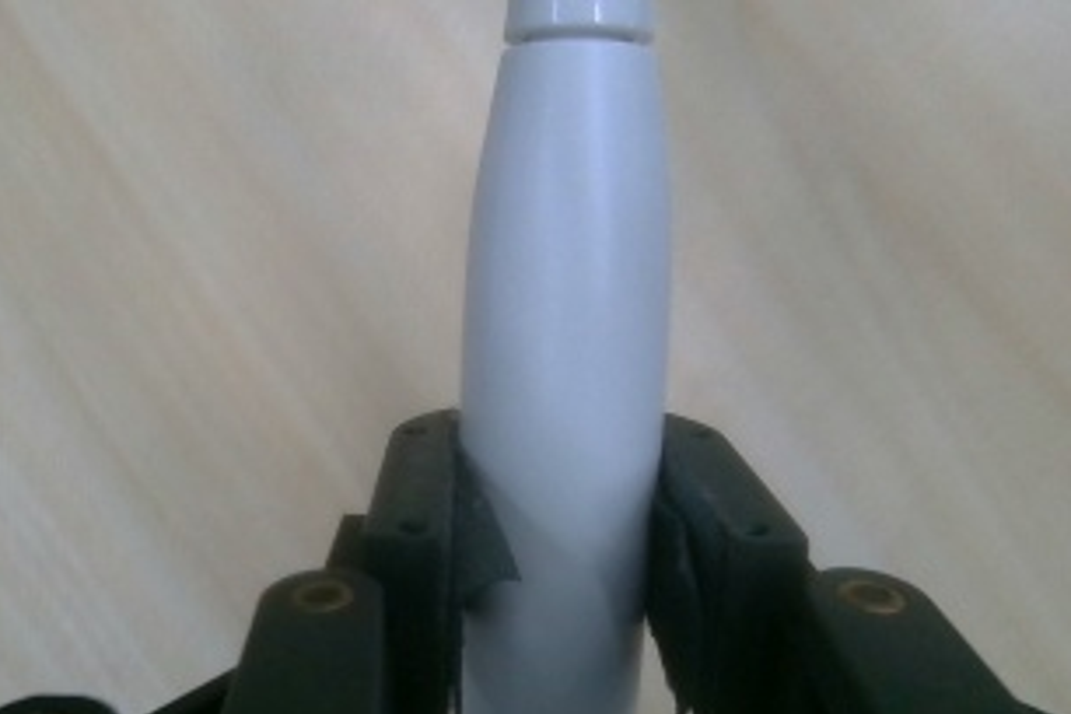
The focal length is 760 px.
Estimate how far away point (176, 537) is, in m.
0.176
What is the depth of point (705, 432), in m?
0.098
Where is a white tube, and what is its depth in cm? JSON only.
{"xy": [568, 236], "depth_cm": 8.1}
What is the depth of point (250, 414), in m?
0.178
